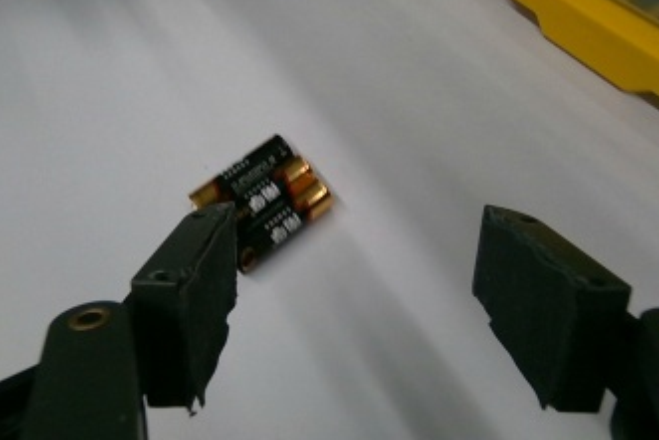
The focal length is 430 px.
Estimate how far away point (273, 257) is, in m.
0.18
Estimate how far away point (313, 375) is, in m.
0.16
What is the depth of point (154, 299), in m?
0.07
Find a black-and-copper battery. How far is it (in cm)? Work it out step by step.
Position in the image: (289, 214)
Opposite edges: (266, 207), (290, 237)
Apparent size = √((290 − 266)² + (237 − 207)²) = 38 px
Real size ≈ 1.7 cm
Depth = focal length × real size / apparent size = 430 × 1.7 / 38 = 19.2 cm
